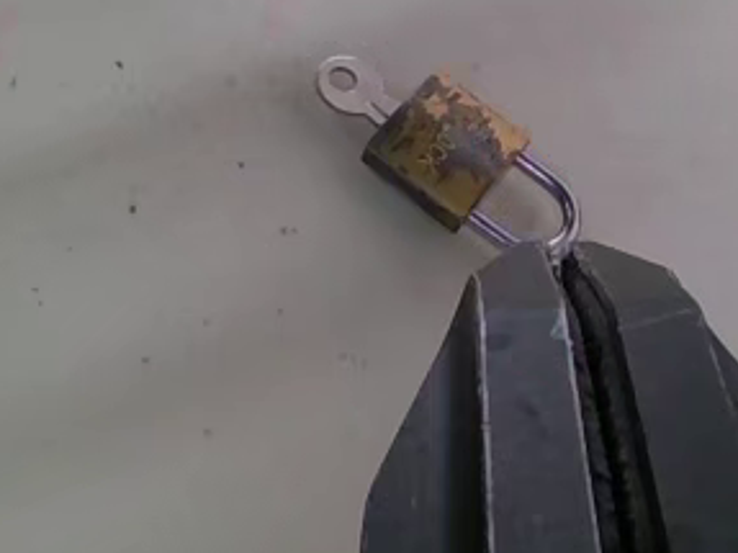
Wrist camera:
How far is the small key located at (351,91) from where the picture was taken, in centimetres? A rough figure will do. Maybe 18 cm.
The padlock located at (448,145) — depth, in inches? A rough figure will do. Roughly 7 in.
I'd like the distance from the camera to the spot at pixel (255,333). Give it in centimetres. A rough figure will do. That's 16 cm.
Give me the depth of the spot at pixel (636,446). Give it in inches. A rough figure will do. The depth is 3 in.
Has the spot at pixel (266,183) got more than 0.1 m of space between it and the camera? yes
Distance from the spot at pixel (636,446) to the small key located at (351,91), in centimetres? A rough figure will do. About 12 cm.
